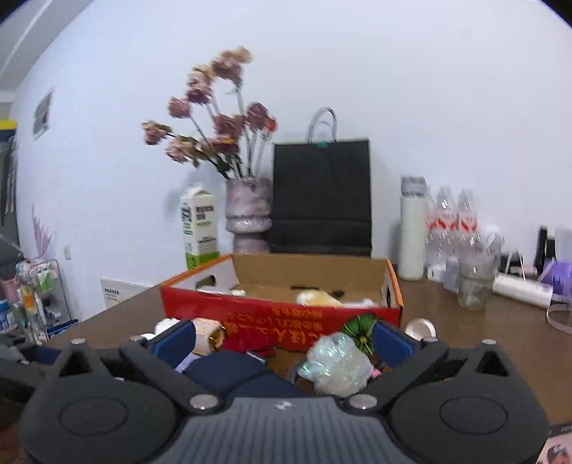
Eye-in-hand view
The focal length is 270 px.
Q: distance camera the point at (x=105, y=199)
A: about 1.03 metres
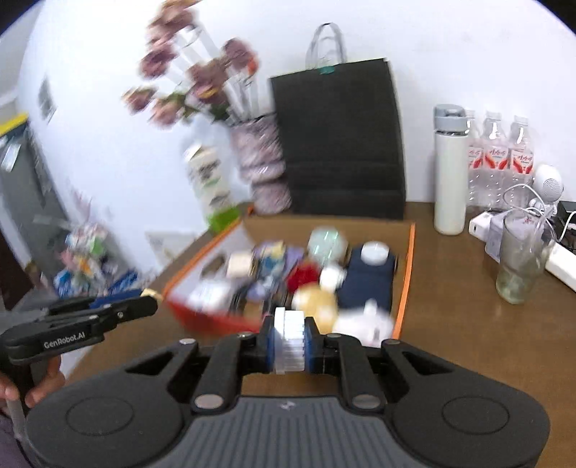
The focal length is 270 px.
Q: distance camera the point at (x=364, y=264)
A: about 0.37 metres
